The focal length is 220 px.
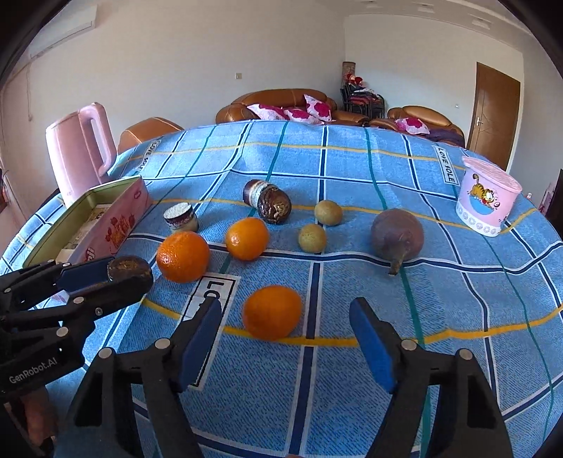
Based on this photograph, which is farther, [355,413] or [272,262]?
[272,262]

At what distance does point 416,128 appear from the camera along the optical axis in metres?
2.337

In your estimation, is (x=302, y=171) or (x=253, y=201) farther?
(x=302, y=171)

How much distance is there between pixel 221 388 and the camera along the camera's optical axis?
104mm

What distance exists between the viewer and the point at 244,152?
1.145ft

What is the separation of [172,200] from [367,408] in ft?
1.044

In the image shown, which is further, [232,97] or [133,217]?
[232,97]

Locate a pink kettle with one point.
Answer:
(76,155)

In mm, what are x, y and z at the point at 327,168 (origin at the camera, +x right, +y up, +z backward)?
(67, 115, -317)

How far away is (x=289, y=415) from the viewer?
0.092 meters

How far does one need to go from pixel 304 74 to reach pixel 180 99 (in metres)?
2.036

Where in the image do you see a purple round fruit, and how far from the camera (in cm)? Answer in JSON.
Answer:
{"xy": [398, 234], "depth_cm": 15.3}

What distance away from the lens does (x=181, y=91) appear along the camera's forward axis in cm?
173.1

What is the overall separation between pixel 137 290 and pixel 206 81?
2.677 m

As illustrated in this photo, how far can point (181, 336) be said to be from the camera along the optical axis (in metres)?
0.074

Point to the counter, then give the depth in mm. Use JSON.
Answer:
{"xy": [352, 176], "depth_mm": 300}

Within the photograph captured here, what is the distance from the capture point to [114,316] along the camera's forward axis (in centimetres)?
13.5

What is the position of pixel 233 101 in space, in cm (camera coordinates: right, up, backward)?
(-63.2, 175.5, -222.2)

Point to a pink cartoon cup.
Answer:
[487,197]

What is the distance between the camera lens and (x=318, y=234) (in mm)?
182

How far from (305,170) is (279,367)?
0.274 meters
